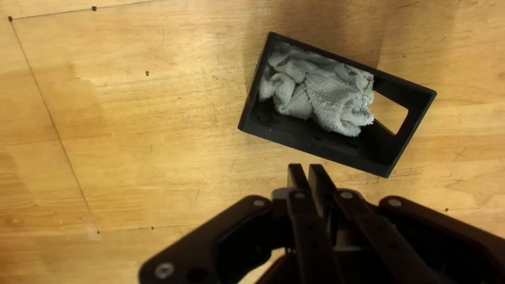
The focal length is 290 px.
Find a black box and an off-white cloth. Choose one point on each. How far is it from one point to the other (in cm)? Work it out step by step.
Black box: at (369, 152), depth ≈ 25.9 cm
Off-white cloth: at (318, 88), depth ≈ 27.2 cm
Difference in the image plane ≈ 7.4 cm
Depth difference = 27.2 - 25.9 = 1.3 cm
Total distance = √(difference in the image plane² + depth difference²) = √(7.4² + 1.3²) = 7.5 cm
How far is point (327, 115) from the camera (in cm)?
26.1
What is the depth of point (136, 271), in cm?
47.5
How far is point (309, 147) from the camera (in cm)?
23.4
